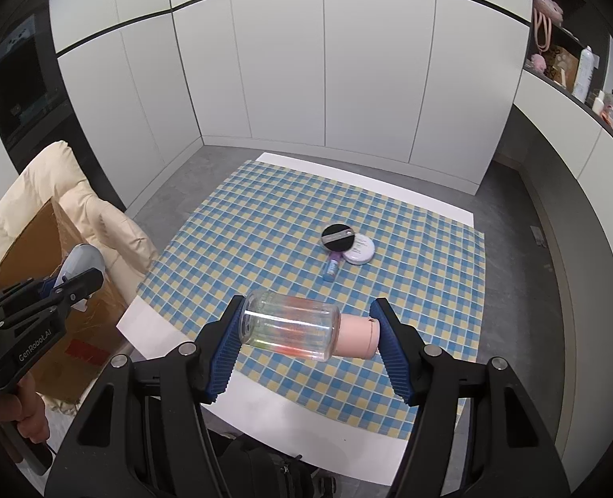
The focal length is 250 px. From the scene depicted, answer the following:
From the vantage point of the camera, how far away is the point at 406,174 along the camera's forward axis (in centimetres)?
122.6

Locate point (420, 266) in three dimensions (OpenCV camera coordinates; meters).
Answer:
(0.196, 0.031, 0.389)

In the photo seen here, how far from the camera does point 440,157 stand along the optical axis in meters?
1.063

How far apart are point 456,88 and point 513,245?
82.4 centimetres

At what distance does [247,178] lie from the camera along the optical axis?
54.2cm

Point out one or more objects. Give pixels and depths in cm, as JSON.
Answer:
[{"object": "small purple tube", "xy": [332, 267], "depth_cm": 37.6}, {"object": "white compact", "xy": [360, 249], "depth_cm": 39.5}, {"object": "black puff", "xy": [338, 237], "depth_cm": 39.2}]

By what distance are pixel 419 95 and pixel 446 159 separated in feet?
1.217

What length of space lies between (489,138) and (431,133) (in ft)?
1.028

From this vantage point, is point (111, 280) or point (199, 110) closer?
point (111, 280)

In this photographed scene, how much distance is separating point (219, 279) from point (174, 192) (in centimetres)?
111.8

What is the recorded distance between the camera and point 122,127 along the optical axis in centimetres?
86.7

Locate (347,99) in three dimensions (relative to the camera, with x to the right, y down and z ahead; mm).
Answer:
(199, -711, 1005)

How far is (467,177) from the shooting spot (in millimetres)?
1080

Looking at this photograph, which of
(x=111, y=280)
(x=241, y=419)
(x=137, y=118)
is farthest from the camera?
(x=137, y=118)

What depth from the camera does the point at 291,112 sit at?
1161 mm

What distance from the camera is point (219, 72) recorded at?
3.435 ft

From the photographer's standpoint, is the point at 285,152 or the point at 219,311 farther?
the point at 285,152

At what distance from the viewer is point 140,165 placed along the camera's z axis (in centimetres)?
108.2
